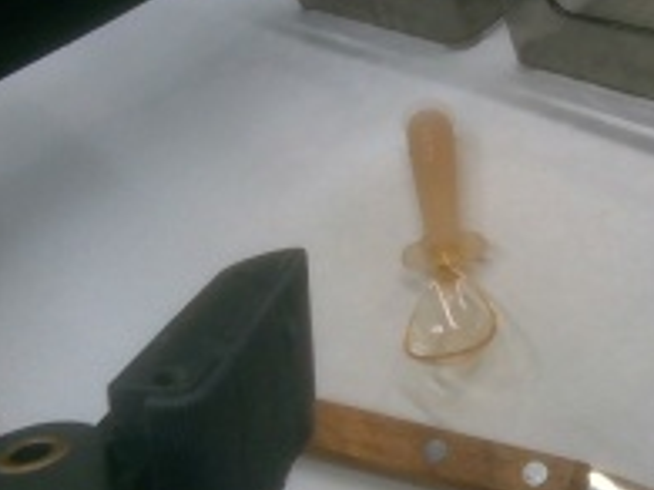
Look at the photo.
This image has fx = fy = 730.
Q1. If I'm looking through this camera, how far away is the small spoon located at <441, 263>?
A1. 0.238 meters

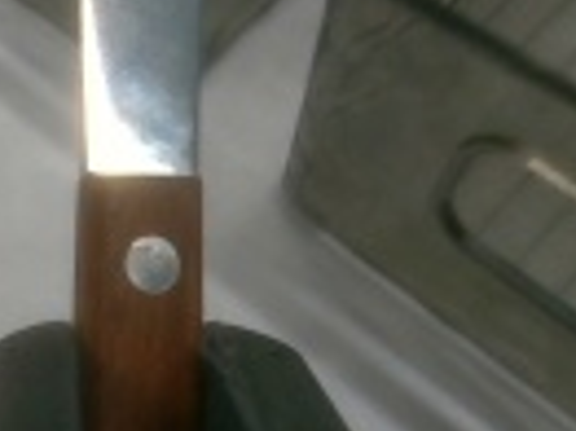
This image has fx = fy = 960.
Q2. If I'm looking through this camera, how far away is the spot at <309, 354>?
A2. 0.205 meters

